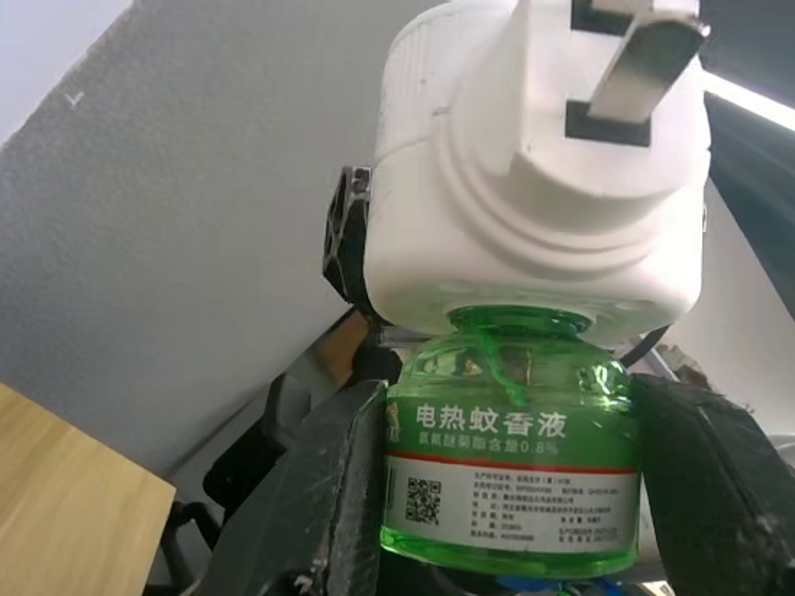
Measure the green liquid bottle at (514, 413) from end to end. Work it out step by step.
Actual span ≈ 4.1 cm
Opposite edges: (508, 575), (518, 310)
Span in the image = √((518 − 508)² + (575 − 310)²) = 265 px
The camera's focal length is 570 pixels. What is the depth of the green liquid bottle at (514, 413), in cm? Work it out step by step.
Distance from the camera = focal length × actual span / span in the image = 570 × 4.1 / 265 = 8.8 cm
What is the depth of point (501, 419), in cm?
8.4
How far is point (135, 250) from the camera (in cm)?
66.4
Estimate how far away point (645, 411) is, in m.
0.091
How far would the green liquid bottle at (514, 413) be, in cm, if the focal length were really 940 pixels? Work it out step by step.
Distance from the camera = focal length × actual span / span in the image = 940 × 4.1 / 265 = 14.5 cm
